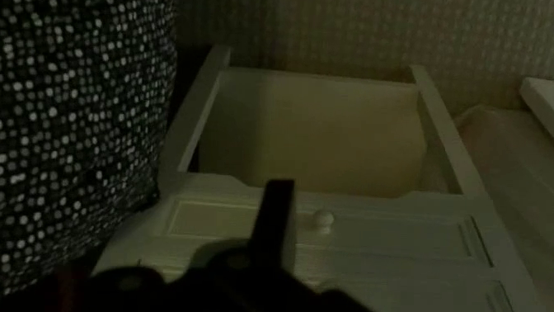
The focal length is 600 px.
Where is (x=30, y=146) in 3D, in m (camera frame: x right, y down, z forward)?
(-0.144, -0.006, 0.373)

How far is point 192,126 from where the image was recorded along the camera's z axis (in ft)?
2.420

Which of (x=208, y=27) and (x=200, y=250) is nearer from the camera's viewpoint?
(x=200, y=250)

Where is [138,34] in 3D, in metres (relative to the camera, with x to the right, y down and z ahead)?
(-0.094, -0.083, 0.421)

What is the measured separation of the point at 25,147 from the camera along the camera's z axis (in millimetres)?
371

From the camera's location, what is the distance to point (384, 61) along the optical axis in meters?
1.000

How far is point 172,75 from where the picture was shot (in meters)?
0.494

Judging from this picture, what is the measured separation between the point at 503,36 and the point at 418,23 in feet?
0.472

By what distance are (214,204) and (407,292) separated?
8.02 inches

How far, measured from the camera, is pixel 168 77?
18.97 inches

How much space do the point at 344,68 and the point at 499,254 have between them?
0.545 metres

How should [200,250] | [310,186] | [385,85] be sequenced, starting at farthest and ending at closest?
[310,186] → [385,85] → [200,250]

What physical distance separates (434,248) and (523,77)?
1.877 ft

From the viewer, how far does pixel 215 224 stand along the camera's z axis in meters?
0.559

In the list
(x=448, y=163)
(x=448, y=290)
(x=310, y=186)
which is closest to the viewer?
(x=448, y=290)

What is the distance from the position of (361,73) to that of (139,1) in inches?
25.33

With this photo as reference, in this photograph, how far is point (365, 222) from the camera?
0.569 m

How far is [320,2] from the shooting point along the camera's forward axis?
3.173 feet

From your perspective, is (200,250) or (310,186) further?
(310,186)

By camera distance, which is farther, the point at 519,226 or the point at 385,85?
the point at 385,85

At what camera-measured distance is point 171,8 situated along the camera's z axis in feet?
1.510

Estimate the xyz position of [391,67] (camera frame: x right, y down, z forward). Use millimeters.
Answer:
(193, -150, 1003)

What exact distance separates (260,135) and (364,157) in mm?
169
